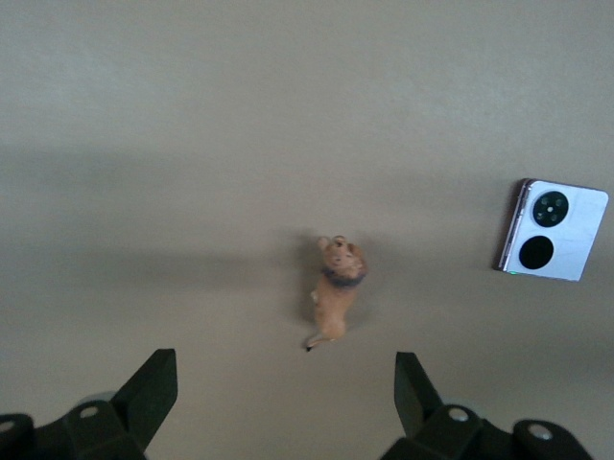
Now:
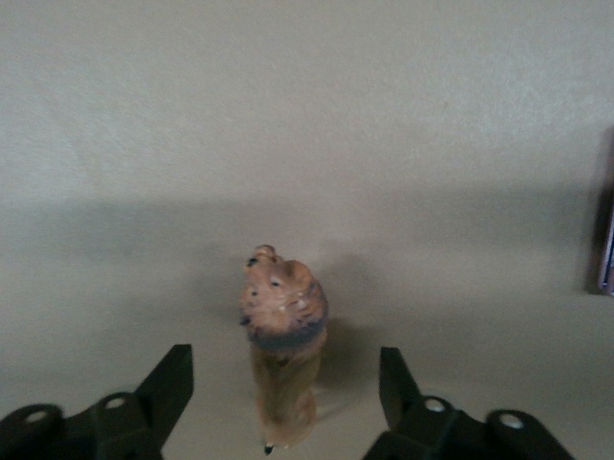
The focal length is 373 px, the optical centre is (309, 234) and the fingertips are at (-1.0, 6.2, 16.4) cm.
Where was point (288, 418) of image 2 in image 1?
[338, 323]
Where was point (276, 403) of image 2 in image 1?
[334, 315]
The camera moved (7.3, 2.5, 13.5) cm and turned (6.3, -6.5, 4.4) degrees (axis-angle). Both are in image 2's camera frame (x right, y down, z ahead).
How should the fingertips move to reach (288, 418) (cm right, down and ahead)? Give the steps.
In image 1: (338, 323)
Lens distortion: small
With the camera's turn undone = (338, 323) rotated by (-6.3, 6.5, -4.4) degrees = (392, 365)
Disparity in x = 392 − 288 = 104 px
Pixels from centre = 392 − 309 = 83 px
Depth = (focal length × move right − pixels from centre × move ahead) / disparity = (373 × 7.3 − 83 × 13.5) / 104 = (2722.9 − 1120.5) / 104 = 1602.4 / 104 = 15.4 cm
Right of the camera = (x − centre x) × depth / focal length = (288 − 309) × 15.4 / 373 = -0.9 cm
Down from the camera = (y − centre y) × depth / focal length = (418 − 234) × 15.4 / 373 = 7.6 cm
Offset = (right, down, depth) − fingertips = (-0.9, 7.6, 15.4) − (-1.0, 6.2, 16.4) = (0.1, 1.4, -1.0) cm
If I closed now, would that point be between the fingertips? maybe
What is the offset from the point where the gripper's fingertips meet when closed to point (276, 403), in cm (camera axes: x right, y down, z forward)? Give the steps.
In image 1: (334, 315)
Lens distortion: small
With the camera's turn undone = (334, 315) rotated by (-6.3, 6.5, -4.4) degrees = (387, 357)
Disparity in x = 387 − 276 = 111 px
Pixels from centre = 387 − 309 = 78 px
Depth = (focal length × move right − pixels from centre × move ahead) / disparity = (373 × 7.3 − 78 × 13.5) / 111 = (2722.9 − 1053) / 111 = 1669.9 / 111 = 15.0 cm
Right of the camera = (x − centre x) × depth / focal length = (276 − 309) × 15.0 / 373 = -1.3 cm
Down from the camera = (y − centre y) × depth / focal length = (403 − 234) × 15.0 / 373 = 6.8 cm
Offset = (right, down, depth) − fingertips = (-1.3, 6.8, 15.0) − (-1.0, 6.2, 16.4) = (-0.3, 0.6, -1.4) cm
If I closed now, would that point be between the fingertips? yes
